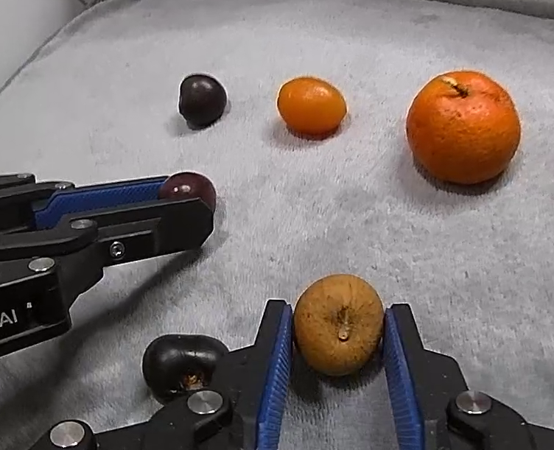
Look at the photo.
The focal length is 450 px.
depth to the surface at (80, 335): 162 millimeters
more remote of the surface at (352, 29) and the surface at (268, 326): the surface at (352, 29)
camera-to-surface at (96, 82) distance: 284 millimeters
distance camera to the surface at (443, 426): 74 millimeters
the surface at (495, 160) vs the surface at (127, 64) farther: the surface at (127, 64)
